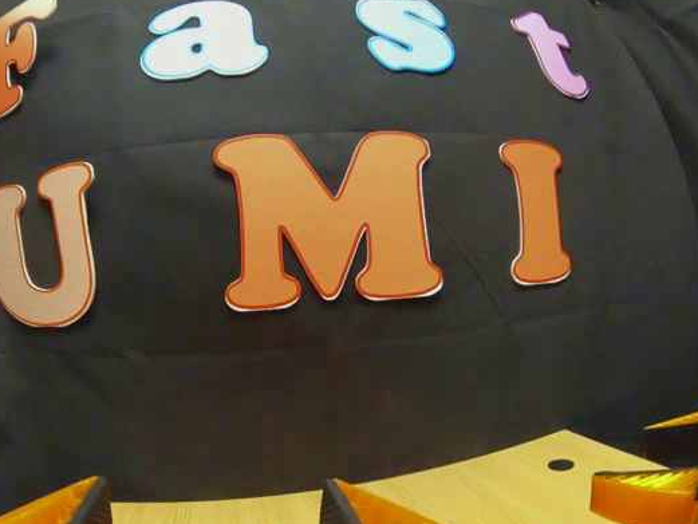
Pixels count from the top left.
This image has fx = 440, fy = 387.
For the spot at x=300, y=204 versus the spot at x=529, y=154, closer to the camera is the spot at x=300, y=204.
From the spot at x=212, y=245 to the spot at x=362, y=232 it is 26 centimeters.
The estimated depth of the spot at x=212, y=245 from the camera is 70 centimeters.
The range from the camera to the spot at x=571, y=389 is 89 centimeters.
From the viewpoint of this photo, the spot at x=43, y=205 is 64 centimeters away.
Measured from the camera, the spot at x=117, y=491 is 63 centimeters away.
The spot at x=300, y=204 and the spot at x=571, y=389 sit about 78 centimeters from each other.
